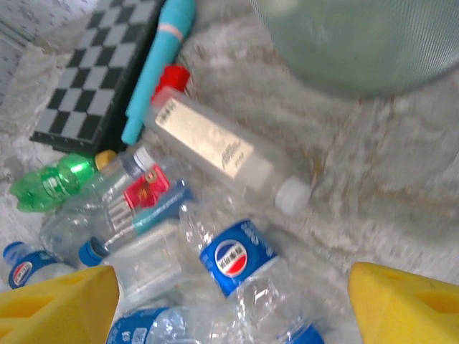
(1) how far r the fingers from the checkerboard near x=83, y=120
[centimeters]
Solution: 39.1 cm
(2) How far is the Pepsi-labelled bottle near x=254, y=277 in front of your fingers, counting only the direction they point? [centimeters]
Solution: 8.8 cm
(3) What's the sideways correction so the jaws line up with the Pepsi-labelled bottle near x=254, y=277? [centimeters]
Solution: 1.7 cm right
